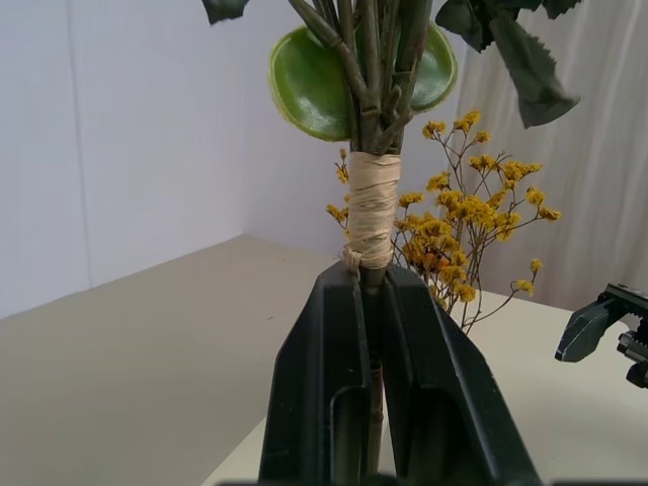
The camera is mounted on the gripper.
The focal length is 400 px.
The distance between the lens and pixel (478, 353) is 3 in.
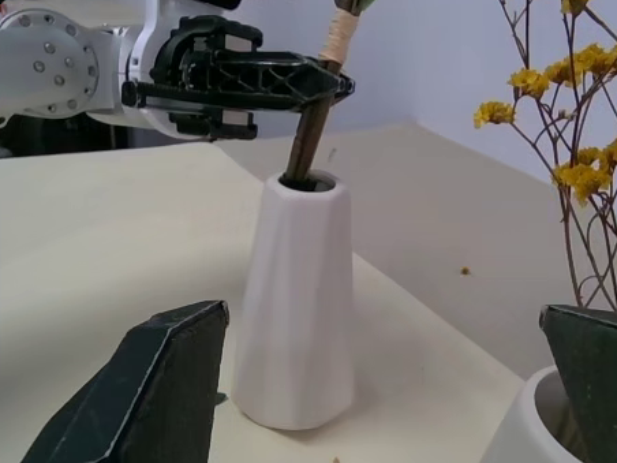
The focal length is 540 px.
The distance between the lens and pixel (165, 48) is 12 in.
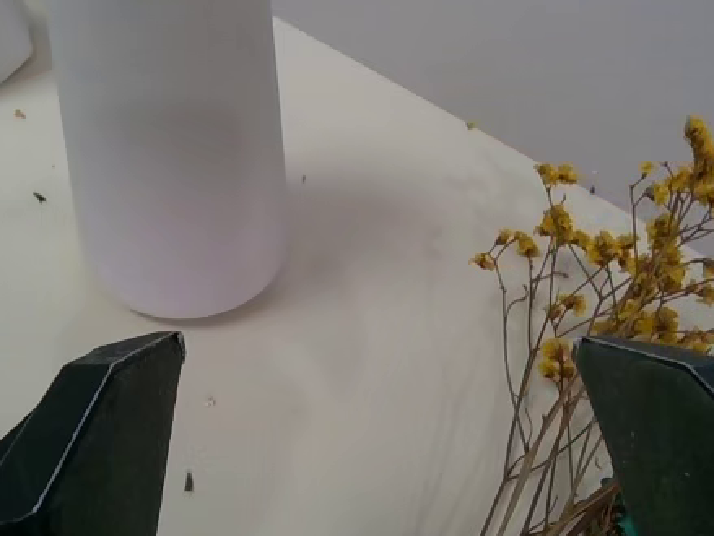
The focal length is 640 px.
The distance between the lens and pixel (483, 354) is 11 in.
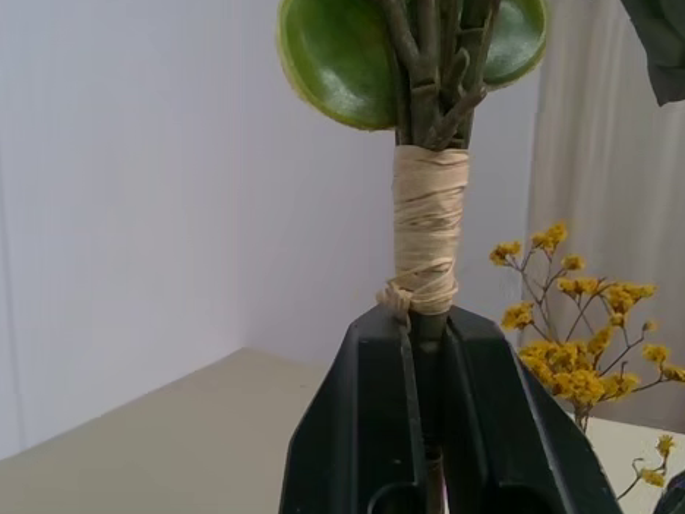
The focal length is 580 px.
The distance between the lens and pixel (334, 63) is 3 in.
